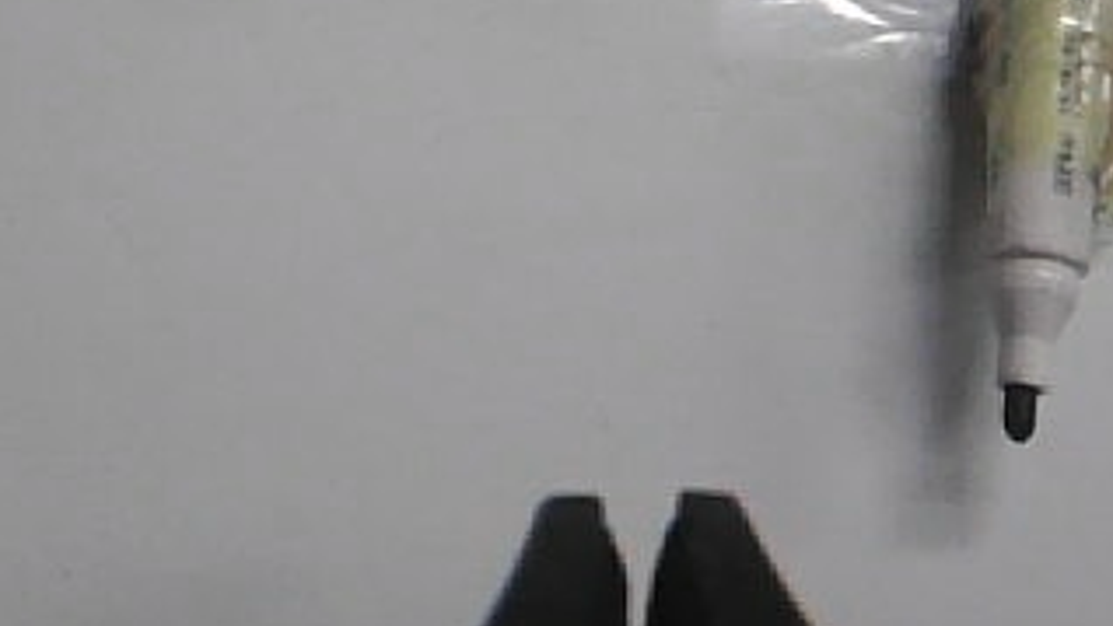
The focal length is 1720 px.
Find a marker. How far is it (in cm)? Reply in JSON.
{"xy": [1044, 40], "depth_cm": 25.7}
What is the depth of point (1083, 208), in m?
0.247
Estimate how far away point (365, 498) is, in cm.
25.4
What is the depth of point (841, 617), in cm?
25.2
